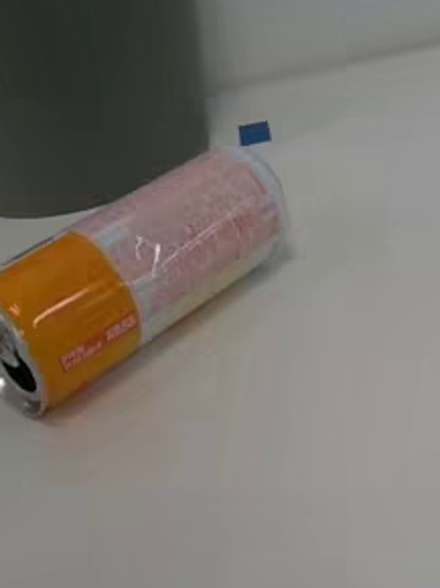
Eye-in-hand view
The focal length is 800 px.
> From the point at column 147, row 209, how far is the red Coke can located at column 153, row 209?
not found
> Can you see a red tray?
no
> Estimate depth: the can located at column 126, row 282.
278 millimetres
